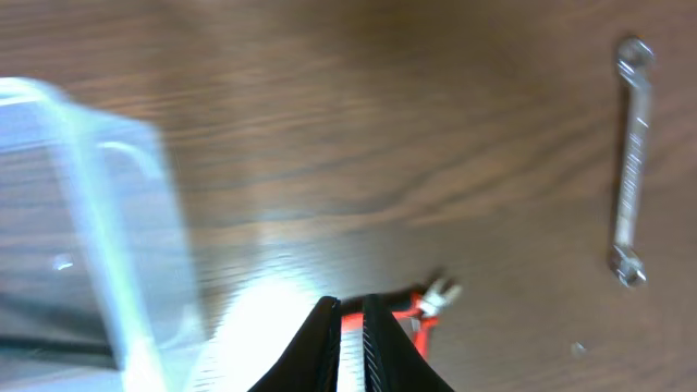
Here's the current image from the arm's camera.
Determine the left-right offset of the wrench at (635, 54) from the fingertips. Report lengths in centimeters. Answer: 19.4 cm right
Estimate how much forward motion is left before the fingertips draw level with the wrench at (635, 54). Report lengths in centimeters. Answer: 18.2 cm
